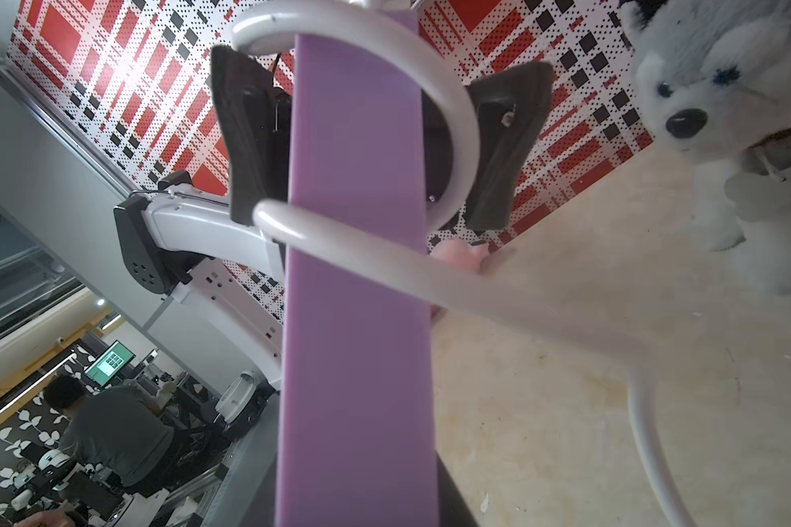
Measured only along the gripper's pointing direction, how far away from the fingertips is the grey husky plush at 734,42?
176 mm

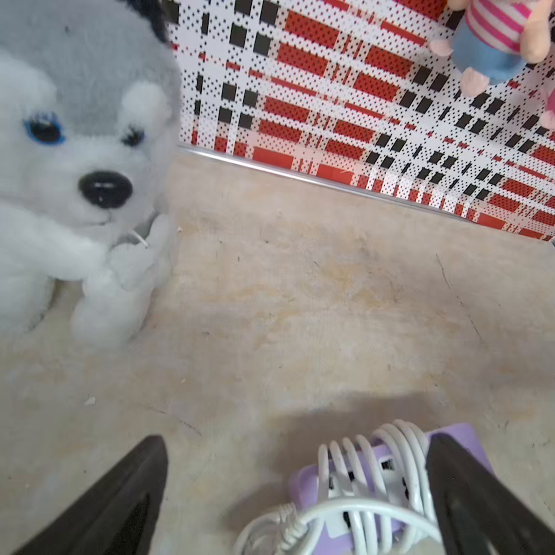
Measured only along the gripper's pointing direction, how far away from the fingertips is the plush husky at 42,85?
78 mm

